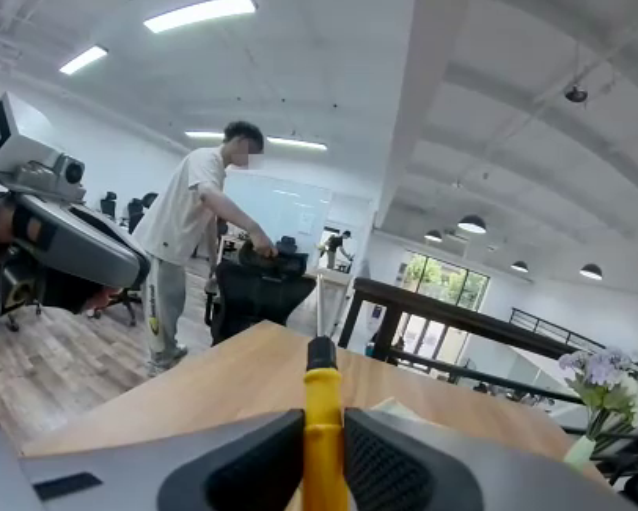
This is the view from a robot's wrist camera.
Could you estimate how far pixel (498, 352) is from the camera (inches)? 188.4 in
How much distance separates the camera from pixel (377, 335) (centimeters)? 88.2 cm
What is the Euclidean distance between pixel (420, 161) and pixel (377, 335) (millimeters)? 5112 mm
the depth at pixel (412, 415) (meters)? 0.379 m
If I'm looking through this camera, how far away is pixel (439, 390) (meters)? 0.651 m
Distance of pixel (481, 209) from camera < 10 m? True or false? true
